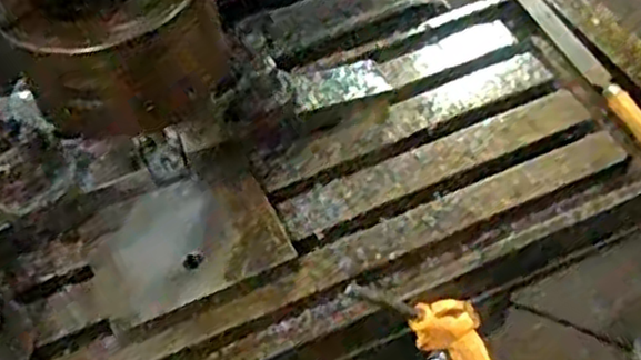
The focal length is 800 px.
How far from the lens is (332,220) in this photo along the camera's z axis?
574 millimetres

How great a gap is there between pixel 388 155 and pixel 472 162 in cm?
6.6

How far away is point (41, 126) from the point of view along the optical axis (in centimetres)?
53.4

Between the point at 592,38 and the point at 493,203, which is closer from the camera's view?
the point at 493,203

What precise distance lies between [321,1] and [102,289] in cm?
30.5

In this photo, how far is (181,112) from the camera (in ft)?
1.865

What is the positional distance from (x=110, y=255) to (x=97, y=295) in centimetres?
2.8

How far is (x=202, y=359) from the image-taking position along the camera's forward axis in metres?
0.526

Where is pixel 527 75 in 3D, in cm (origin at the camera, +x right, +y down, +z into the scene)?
(16.7, -8.5, 64.7)

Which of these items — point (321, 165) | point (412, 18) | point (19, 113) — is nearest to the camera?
point (19, 113)

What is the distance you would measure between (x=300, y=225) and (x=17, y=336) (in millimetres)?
205

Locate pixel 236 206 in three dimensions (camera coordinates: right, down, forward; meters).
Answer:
(-0.060, 0.018, 0.570)

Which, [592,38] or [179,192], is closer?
[179,192]

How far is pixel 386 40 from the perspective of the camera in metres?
0.685

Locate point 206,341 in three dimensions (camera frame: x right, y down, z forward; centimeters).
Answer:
(-7.6, 10.7, 53.2)

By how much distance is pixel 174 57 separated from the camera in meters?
0.561

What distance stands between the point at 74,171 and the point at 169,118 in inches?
2.92

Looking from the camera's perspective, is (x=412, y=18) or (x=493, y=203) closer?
(x=493, y=203)

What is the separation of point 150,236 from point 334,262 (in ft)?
0.420

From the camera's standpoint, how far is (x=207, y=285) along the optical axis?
0.534 m

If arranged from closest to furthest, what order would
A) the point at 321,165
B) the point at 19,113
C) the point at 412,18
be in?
the point at 19,113, the point at 321,165, the point at 412,18

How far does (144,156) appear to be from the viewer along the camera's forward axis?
0.565 metres

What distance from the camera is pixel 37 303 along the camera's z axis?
1.819 ft
